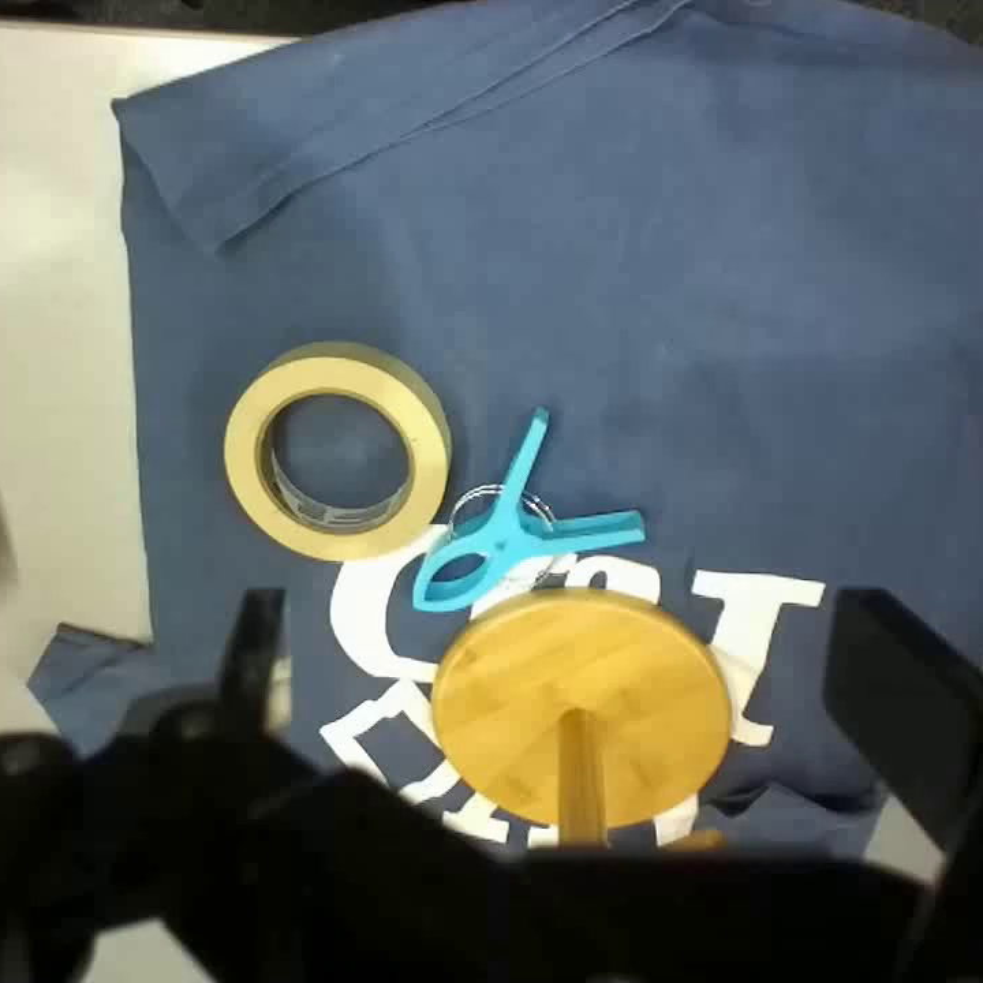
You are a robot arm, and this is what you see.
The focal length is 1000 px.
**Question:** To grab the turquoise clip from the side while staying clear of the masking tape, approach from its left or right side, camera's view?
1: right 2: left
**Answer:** 1

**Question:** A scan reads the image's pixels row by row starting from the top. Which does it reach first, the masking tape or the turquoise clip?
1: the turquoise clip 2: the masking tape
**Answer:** 2

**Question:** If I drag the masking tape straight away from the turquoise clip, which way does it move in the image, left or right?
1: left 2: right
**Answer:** 1

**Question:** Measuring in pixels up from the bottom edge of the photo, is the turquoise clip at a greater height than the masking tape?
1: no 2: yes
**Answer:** 1

